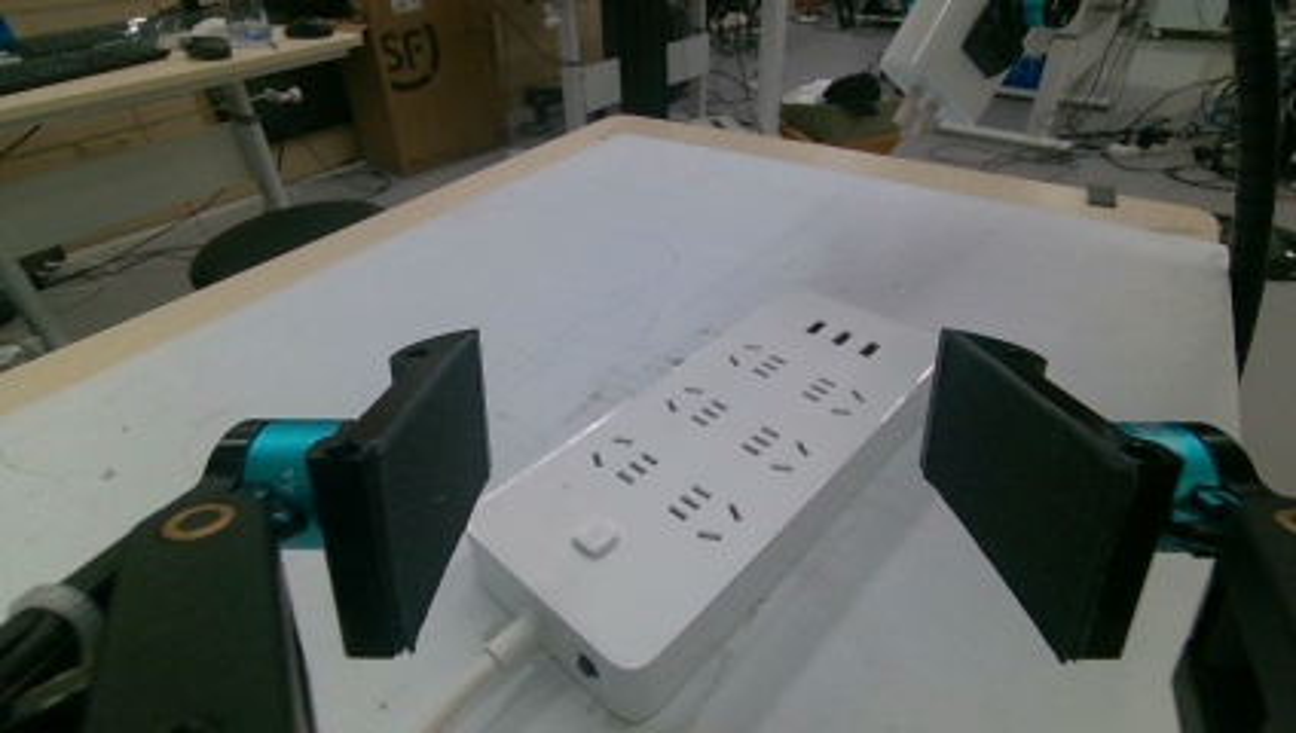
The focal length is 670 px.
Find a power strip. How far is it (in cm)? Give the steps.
Pixel: (719, 471)
Edges: (637, 395), (801, 550)
Span in pixels = sqrt((801 - 637)^2 + (550 - 395)^2) = 226 px
Actual span ≈ 8.9 cm
Depth = focal length * actual span / span in pixels = 670 * 8.9 / 226 = 26.4 cm
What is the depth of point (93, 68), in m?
1.171
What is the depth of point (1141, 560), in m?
0.070
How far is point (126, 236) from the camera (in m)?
2.089
